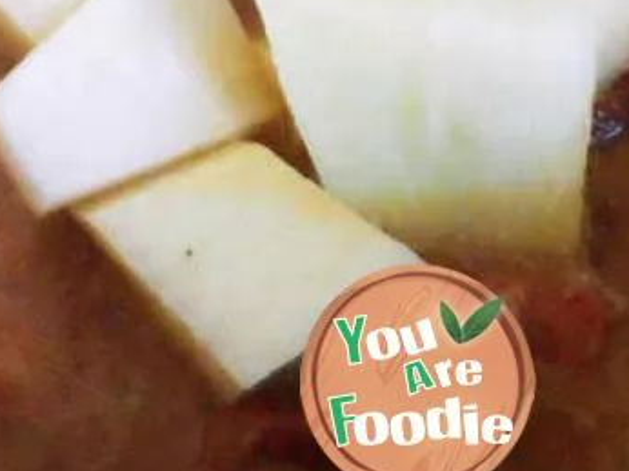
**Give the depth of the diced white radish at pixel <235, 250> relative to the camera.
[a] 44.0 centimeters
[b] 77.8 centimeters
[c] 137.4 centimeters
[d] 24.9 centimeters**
d

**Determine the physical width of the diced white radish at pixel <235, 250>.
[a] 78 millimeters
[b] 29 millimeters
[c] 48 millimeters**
b

